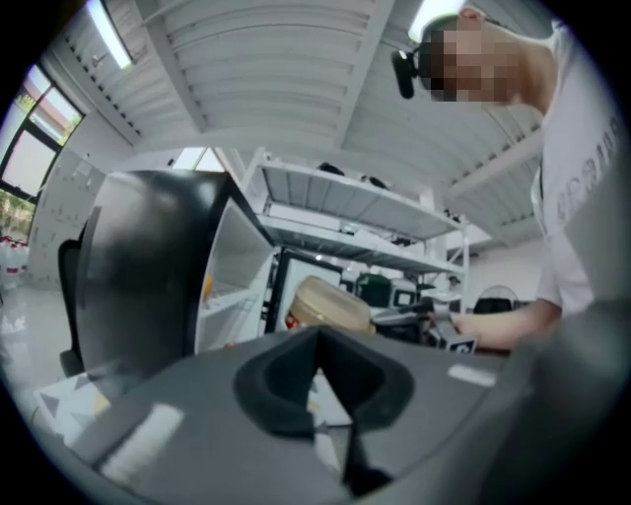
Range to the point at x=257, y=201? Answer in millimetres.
The range from the camera to the point at x=257, y=201 is 4599 mm.
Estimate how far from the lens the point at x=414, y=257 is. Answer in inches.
The range from the camera to the point at x=414, y=257 is 36 in.
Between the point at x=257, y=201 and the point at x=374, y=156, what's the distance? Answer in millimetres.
A string stretched from the point at x=257, y=201 to the point at x=374, y=156 would measure 4047 mm.
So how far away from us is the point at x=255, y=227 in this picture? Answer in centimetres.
From the viewpoint of this photo, the point at x=255, y=227 is 28 cm away.
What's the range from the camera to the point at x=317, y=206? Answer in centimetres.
Measured from the camera, the point at x=317, y=206 is 142 cm away.
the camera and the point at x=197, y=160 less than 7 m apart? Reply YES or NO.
YES
